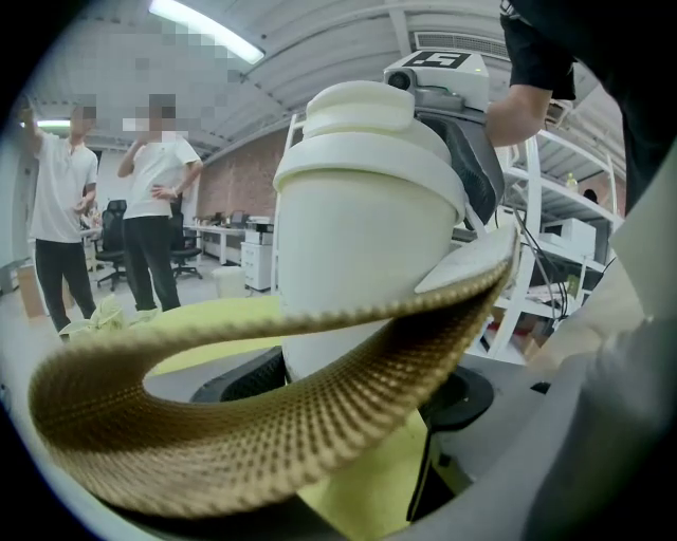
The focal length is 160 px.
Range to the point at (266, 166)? 227 centimeters
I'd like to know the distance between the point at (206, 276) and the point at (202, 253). 220 centimeters
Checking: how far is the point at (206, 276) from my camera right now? 208 centimeters
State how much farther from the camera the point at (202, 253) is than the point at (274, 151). 131 centimeters
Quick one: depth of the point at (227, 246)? 300 centimeters
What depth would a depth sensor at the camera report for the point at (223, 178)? 286 centimeters
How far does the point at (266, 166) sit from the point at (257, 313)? 294 centimeters
